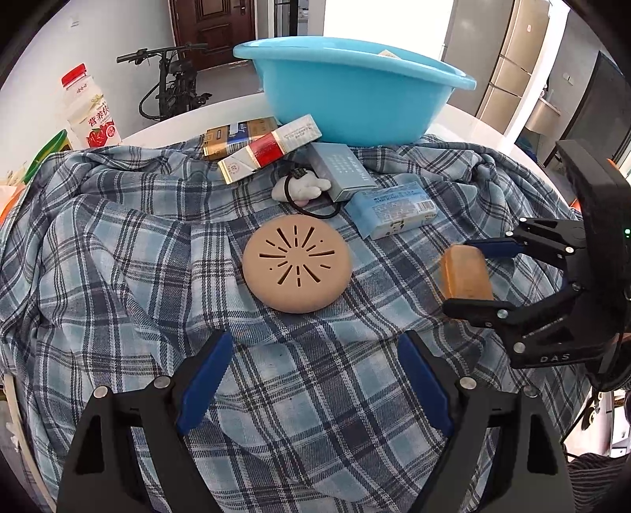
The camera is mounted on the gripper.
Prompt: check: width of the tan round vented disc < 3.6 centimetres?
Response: no

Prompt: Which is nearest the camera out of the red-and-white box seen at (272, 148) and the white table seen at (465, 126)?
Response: the red-and-white box

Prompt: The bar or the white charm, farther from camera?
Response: the white charm

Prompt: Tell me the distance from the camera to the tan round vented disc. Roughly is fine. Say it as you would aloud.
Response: seventeen centimetres

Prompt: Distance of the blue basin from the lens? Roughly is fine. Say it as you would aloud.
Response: seventeen centimetres

